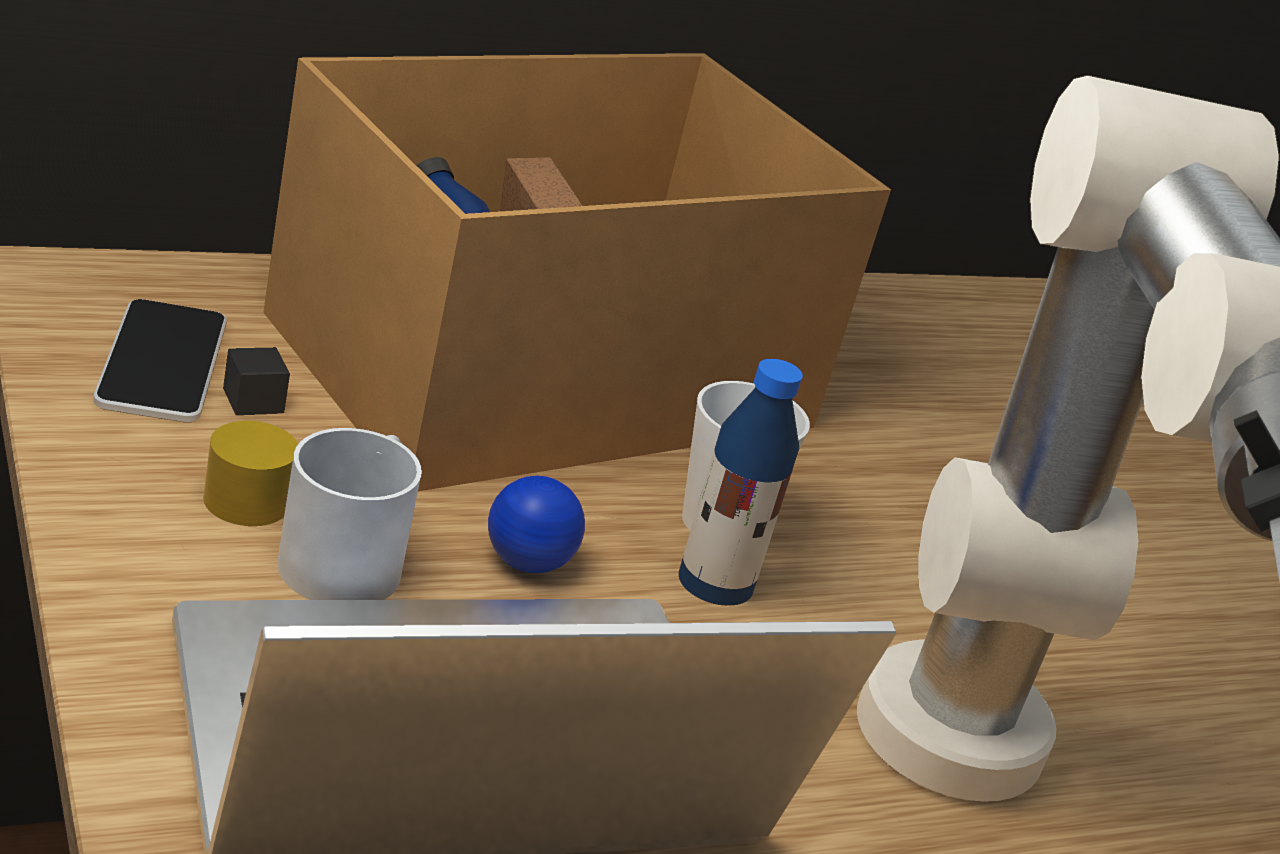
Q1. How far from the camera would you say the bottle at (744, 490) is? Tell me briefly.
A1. The bottle at (744, 490) sits 1.24m from the camera.

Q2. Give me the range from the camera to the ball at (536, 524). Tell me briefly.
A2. Looking through the camera, the ball at (536, 524) is about 1.23m away.

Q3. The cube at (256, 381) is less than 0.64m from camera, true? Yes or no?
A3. No

